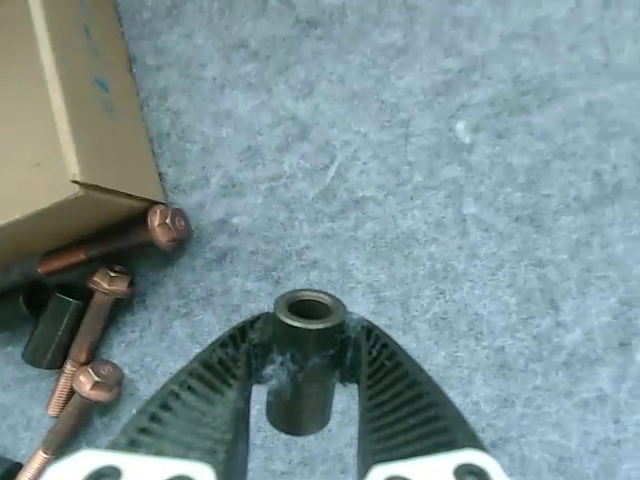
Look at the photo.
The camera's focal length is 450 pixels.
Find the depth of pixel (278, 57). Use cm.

19 cm

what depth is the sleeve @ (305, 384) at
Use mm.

108 mm

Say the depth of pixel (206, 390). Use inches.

4 in

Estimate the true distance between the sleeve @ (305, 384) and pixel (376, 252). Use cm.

8 cm

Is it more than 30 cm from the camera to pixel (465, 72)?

no

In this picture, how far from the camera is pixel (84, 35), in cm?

18 cm

